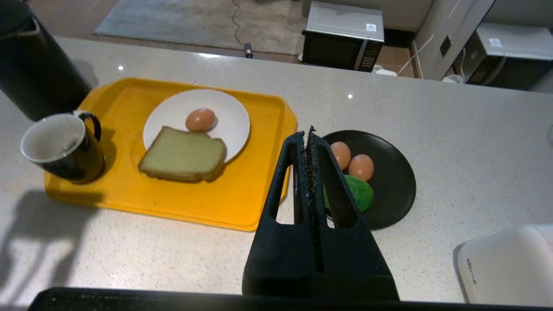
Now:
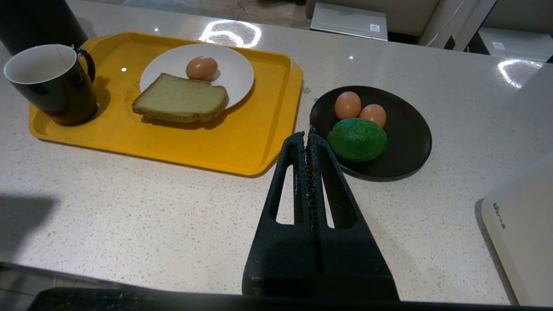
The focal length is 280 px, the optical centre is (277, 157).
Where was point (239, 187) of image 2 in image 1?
[240, 242]
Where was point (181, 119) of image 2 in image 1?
[183, 177]
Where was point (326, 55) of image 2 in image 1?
[319, 93]
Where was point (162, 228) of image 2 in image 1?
[172, 286]
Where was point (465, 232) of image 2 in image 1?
[443, 279]
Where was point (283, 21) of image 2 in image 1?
[279, 19]
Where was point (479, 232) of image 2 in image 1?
[456, 278]
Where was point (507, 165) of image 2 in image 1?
[486, 208]
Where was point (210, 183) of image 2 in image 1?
[213, 239]
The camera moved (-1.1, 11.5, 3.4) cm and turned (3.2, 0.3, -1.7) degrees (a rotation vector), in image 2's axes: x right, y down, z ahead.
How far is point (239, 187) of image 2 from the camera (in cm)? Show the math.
Same point in image 1: (240, 242)
Lens distortion: small
Corrected for the turn = (240, 242) rotated by (-3.2, -0.3, 1.7) degrees = (235, 258)
Parallax in y = 258 − 187 = 71 px
Pixels from centre = 258 − 157 = 101 px
Depth = (focal length × move down − pixels from centre × move ahead) / parallax = (280 × 11.5 − 101 × 3.4) / 71 = (3220 − 343.4) / 71 = 2876.6 / 71 = 40.5 cm
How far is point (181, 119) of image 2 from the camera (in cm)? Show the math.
Same point in image 1: (183, 177)
Lens distortion: small
Corrected for the turn = (183, 177) rotated by (-3.2, -0.3, 1.7) degrees = (180, 190)
Parallax in y = 190 − 119 = 71 px
Pixels from centre = 190 − 157 = 33 px
Depth = (focal length × move down − pixels from centre × move ahead) / parallax = (280 × 11.5 − 33 × 3.4) / 71 = (3220 − 112.2) / 71 = 3107.8 / 71 = 43.8 cm
